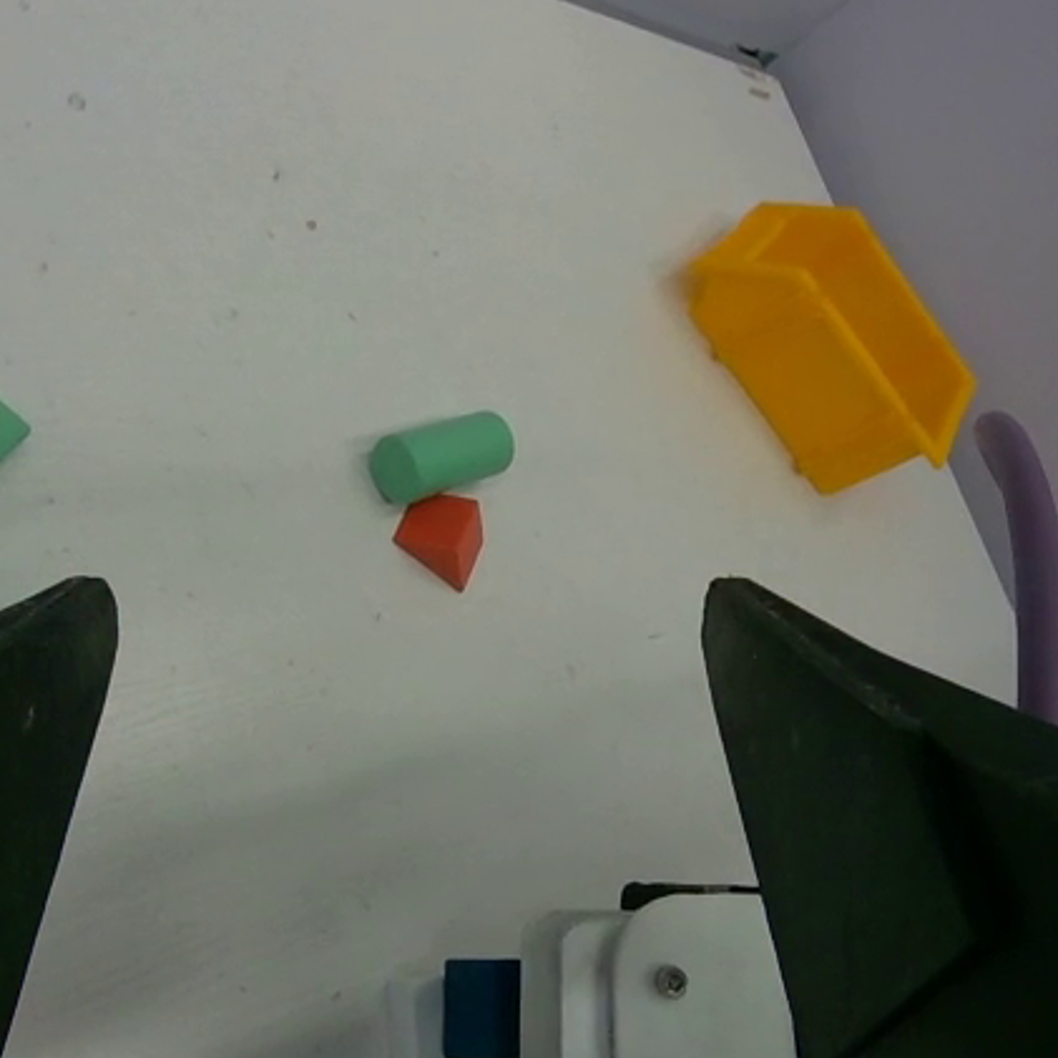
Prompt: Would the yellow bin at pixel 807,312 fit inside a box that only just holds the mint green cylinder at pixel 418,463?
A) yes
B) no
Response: B

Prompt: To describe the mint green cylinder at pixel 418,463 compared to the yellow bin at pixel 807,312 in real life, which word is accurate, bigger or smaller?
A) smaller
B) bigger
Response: A

